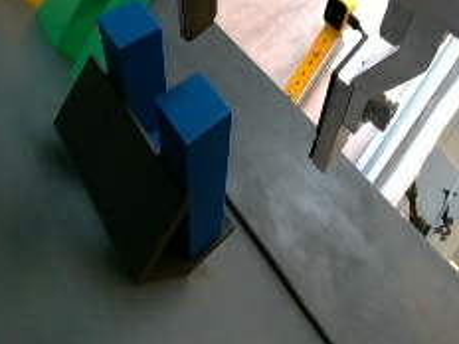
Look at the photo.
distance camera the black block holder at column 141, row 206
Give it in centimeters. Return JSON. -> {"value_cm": 18.3}
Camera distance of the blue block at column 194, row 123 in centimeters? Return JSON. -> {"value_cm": 15.9}
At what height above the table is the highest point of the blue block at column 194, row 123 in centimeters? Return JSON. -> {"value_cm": 9.0}
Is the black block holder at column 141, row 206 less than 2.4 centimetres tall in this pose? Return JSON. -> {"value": false}
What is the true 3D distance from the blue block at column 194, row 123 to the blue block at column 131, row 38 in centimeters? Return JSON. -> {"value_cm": 6.6}
